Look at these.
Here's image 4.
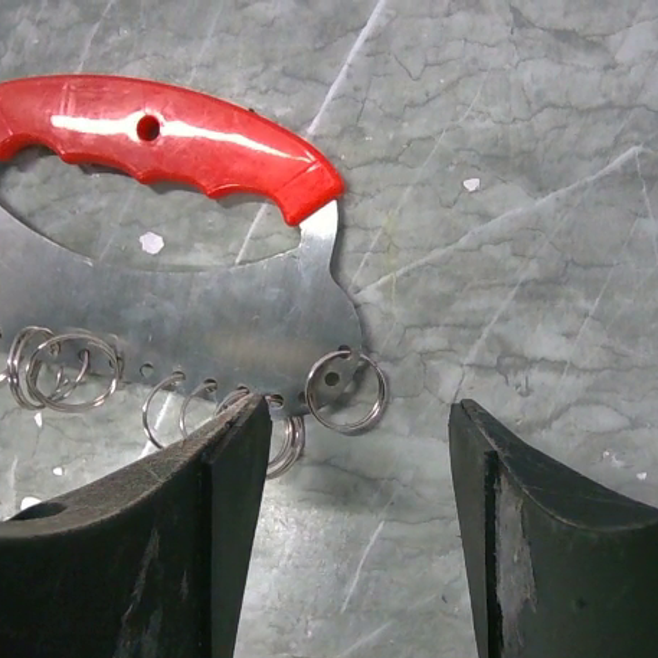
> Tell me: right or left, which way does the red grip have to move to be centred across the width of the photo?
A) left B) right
B
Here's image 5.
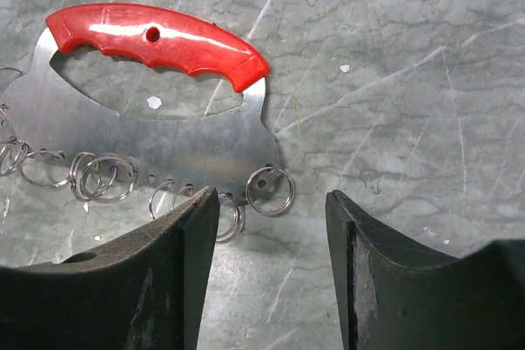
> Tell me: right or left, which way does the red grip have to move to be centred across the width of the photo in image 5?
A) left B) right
B
